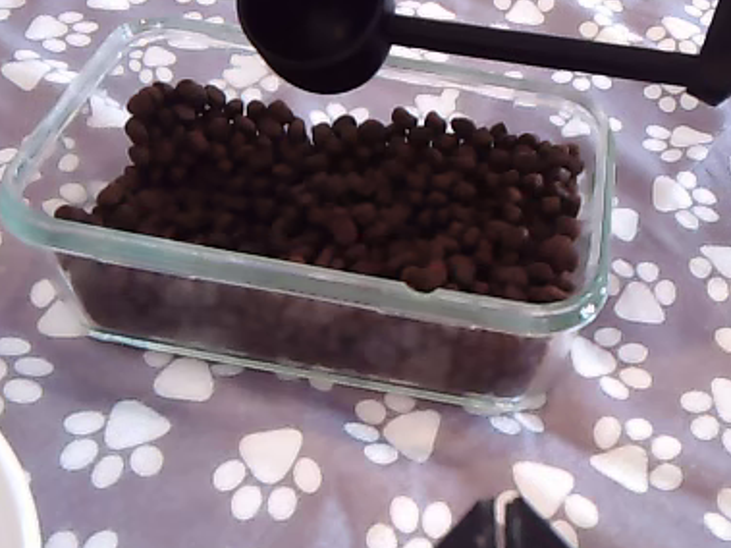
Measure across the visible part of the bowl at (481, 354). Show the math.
Actual size ≈ 18.3 cm
Edge pixels: (18, 154), (606, 263)
Size in pixels = sqrt((606 - 18)^2 + (263 - 154)^2) = 598 px
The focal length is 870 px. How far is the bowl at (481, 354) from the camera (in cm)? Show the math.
Distance from the camera = focal length * actual size / size in pixels = 870 * 18.3 / 598 = 26.6 cm
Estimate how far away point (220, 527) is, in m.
0.262
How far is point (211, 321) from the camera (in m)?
0.280
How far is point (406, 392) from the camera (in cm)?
29.6
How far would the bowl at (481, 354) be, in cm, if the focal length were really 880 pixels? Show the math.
Distance from the camera = focal length * actual size / size in pixels = 880 * 18.3 / 598 = 26.9 cm
